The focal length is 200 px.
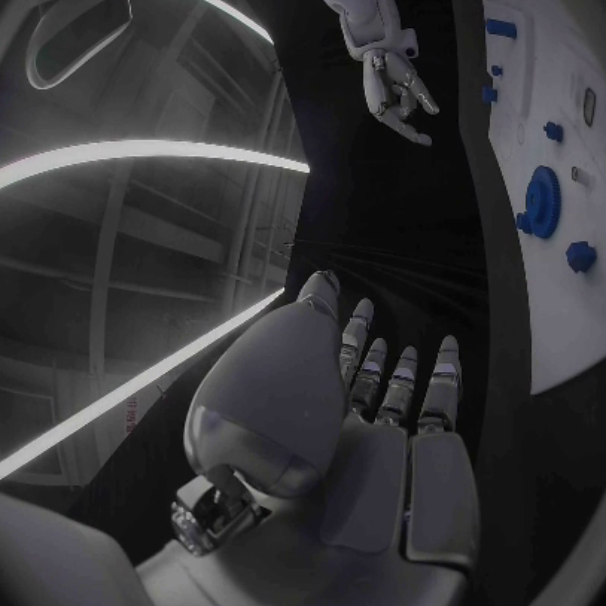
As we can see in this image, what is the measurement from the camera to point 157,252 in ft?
6.214

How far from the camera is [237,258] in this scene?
2283 millimetres

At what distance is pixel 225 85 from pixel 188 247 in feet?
6.297

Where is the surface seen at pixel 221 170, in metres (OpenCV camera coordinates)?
(-1.086, -1.395, 2.304)

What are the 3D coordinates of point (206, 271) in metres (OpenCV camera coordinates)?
(-1.247, -0.313, 2.407)

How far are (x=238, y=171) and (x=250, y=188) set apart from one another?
1.597ft

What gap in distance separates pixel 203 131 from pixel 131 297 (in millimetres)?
1815

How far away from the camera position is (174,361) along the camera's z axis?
140.8cm

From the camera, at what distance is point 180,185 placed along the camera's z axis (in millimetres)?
1940

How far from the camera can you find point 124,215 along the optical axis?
4.606 feet

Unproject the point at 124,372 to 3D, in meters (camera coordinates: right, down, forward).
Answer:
(-2.115, 0.702, 1.787)

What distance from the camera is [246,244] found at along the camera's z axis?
2.328 meters

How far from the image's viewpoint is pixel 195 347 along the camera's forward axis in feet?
5.055

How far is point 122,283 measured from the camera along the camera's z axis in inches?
62.93

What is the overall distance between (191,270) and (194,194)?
0.753 metres

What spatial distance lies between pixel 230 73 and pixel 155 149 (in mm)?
1961

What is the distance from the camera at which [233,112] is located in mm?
2203

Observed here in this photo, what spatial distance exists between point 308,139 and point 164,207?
167.6 cm
